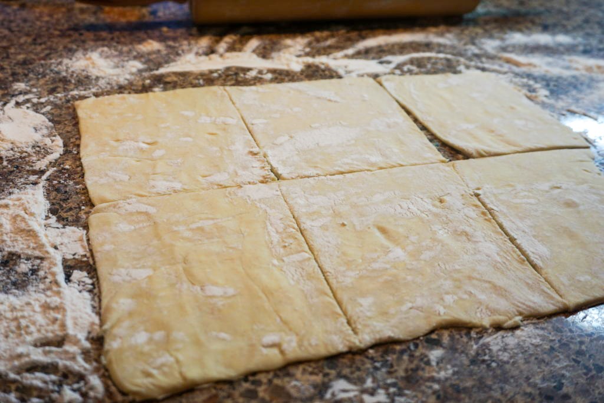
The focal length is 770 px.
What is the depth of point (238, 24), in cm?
61.3
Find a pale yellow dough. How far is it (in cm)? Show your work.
Location: (414, 254)
Edge pixels: (284, 196), (561, 309)
Span in pixels = √((561 - 284)² + (309 - 196)²) = 299 px
Physical span ≈ 16.5 cm
Distance = focal length · physical span / span in pixels = 770 · 16.5 / 299 = 42.5 cm
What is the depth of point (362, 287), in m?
0.404
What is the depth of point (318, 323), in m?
0.389
